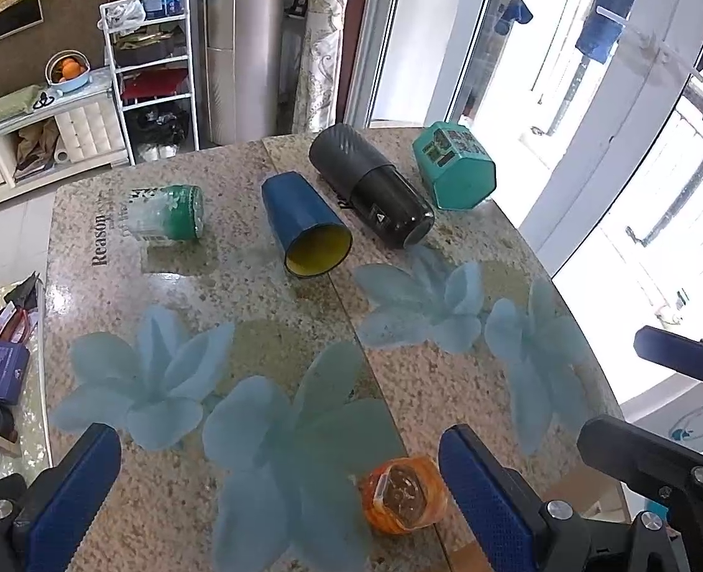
Can you tell me whether the small orange cup at (x=404, y=493) or the black flask at (x=372, y=195) is closer to the camera?
the small orange cup
How far does the teal box at (x=455, y=167) lie from the point of view of this shot?
approx. 482 millimetres
Which of the blue cup at (x=304, y=229) and the point at (x=273, y=51) is at the greater distance from the camera?
the point at (x=273, y=51)
Tell me the distance from the viewpoint to the stone table at (x=182, y=528).
approx. 250 millimetres
